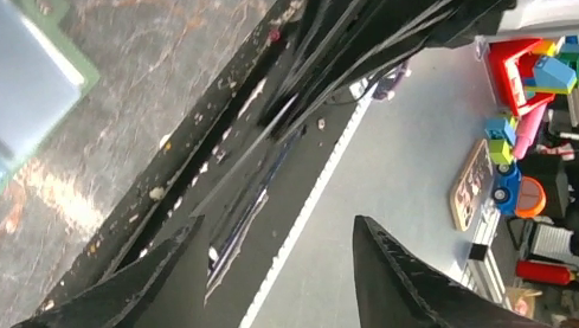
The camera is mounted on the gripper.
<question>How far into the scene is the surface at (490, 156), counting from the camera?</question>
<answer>The surface at (490, 156) sits 83.8cm from the camera.</answer>
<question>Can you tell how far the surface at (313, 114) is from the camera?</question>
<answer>The camera's distance to the surface at (313, 114) comes out to 46.2cm.</answer>
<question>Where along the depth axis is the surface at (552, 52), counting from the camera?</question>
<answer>The range from the camera to the surface at (552, 52) is 80.4cm.</answer>
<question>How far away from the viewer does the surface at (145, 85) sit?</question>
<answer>The range from the camera to the surface at (145, 85) is 32.8cm.</answer>
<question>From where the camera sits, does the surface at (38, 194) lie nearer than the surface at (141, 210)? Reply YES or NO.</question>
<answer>YES</answer>
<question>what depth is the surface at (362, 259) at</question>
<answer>The depth at the surface at (362, 259) is 12.6cm.</answer>
